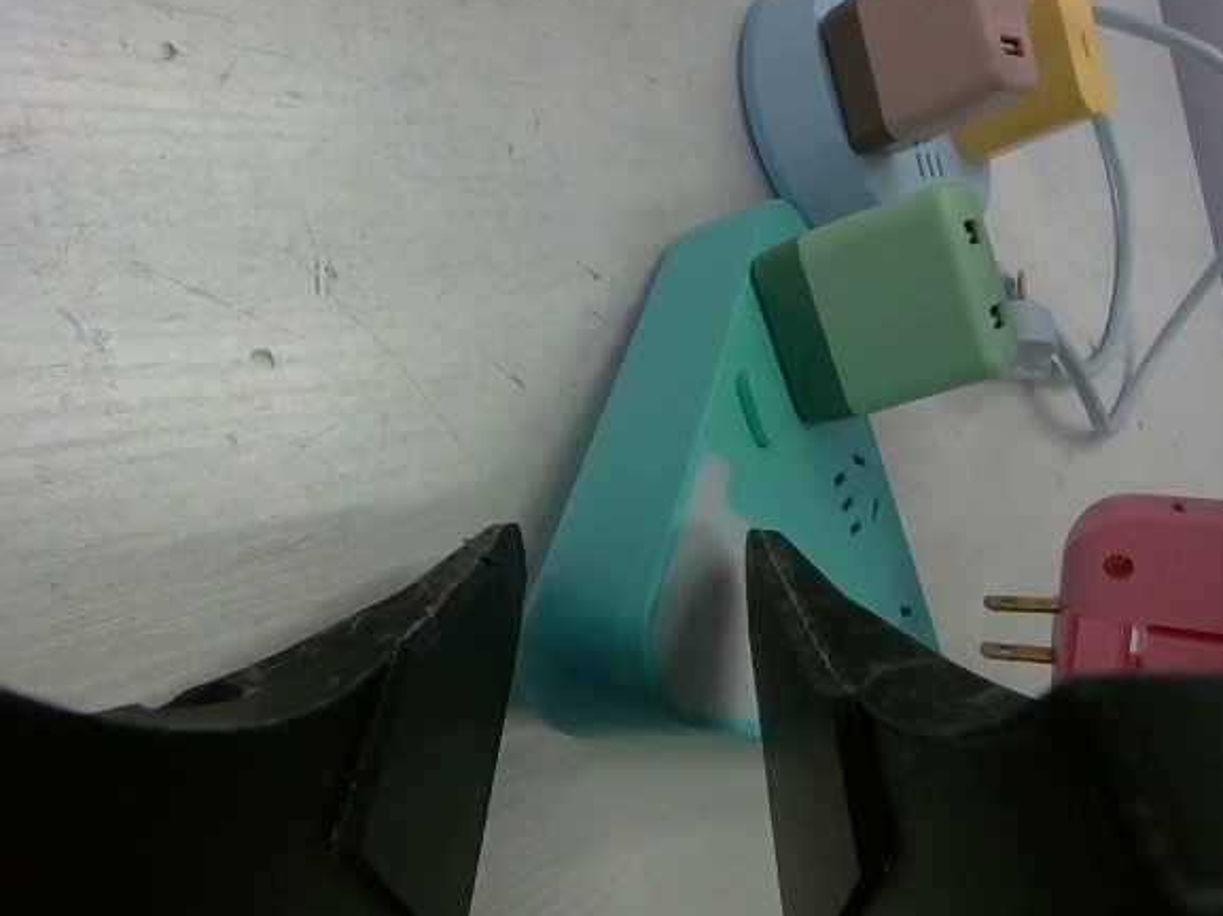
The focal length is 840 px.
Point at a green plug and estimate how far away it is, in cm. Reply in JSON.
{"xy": [891, 310], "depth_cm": 18.1}
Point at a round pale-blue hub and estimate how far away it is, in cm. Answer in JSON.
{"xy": [791, 56], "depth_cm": 23.5}
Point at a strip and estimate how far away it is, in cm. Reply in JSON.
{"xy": [679, 469], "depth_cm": 15.6}
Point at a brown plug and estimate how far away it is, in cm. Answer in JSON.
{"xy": [933, 34], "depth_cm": 20.7}
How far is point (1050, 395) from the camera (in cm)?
36.8
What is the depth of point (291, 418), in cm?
15.0
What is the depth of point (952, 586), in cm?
29.2
